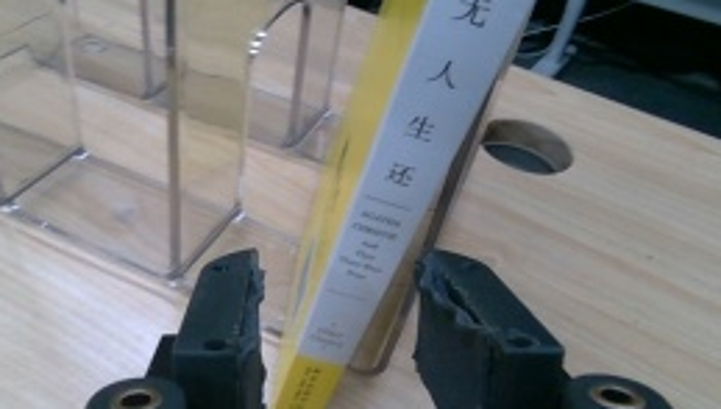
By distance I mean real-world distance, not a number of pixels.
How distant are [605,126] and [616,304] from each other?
0.468 ft

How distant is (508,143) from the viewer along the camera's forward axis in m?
0.34

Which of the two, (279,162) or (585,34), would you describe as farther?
(585,34)

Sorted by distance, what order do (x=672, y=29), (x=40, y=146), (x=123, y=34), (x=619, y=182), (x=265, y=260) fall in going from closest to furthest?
(x=265, y=260) → (x=40, y=146) → (x=619, y=182) → (x=123, y=34) → (x=672, y=29)

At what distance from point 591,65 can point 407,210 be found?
6.530ft

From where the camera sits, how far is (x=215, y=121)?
0.20 m

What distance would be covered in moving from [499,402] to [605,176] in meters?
0.27

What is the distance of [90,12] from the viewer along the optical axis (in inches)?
14.53

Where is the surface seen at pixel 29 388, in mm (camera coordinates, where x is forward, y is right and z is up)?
(175, -104, -57)

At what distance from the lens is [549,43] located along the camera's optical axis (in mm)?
1840

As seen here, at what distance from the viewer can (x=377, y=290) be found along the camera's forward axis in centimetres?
13.3

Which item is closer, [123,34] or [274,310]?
[274,310]

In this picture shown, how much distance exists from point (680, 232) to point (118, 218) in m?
0.25

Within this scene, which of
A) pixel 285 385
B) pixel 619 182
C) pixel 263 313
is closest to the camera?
pixel 285 385

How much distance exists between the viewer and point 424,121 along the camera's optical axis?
0.351 ft

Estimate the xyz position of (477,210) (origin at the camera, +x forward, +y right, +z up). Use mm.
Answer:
(283, 52, -3)

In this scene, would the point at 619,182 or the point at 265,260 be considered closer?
the point at 265,260

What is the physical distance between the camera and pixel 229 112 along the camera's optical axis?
0.21 m

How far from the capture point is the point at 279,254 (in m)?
0.24

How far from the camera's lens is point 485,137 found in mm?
338

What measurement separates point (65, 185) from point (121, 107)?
6.5 centimetres

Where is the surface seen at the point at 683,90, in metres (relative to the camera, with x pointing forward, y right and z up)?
(1.896, 0.926, 0.324)

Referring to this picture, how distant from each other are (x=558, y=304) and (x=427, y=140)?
0.16 metres
